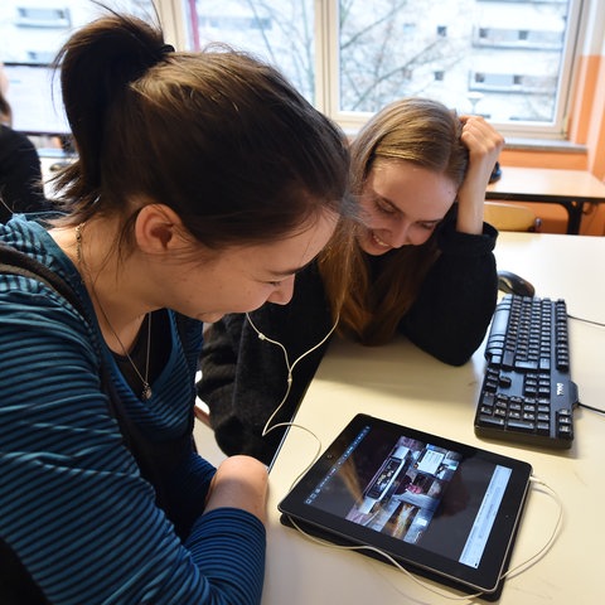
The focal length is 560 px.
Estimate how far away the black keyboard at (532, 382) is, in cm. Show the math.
Opposite edges: (525, 297), (525, 445)
Actual span ≈ 25.6 cm
Apparent span = 445 − 297 = 148 px
Depth = focal length × actual span ÷ apparent span = 560 × 25.6 ÷ 148 = 96.9 cm
